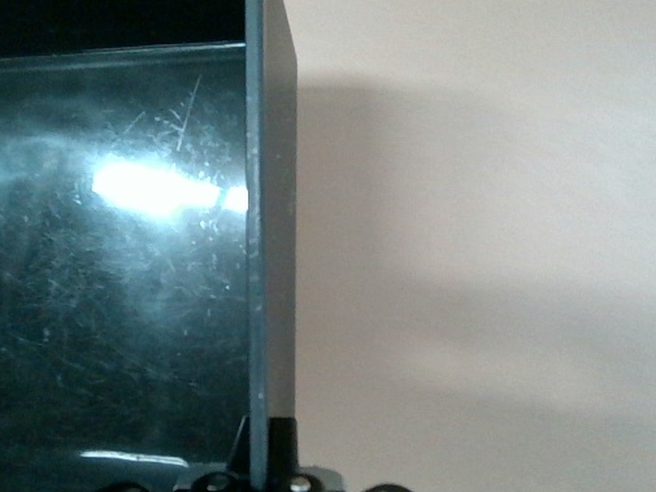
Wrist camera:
Tell me the distance from the viewpoint to the surface at (81, 217). Reply in plain English.
It's roughly 0.219 metres from the lens.
Tell me the distance from the viewpoint to the surface at (542, 439). Reply in plain English.
The camera is 0.276 metres from the surface at (542, 439).
Checking: how far is the surface at (107, 34) from my camera right now? Reply in plain English.
0.205 metres from the camera.
Which sits further from the lens, the surface at (576, 348) or the surface at (268, 68)? Reply in plain English.
It would be the surface at (576, 348).
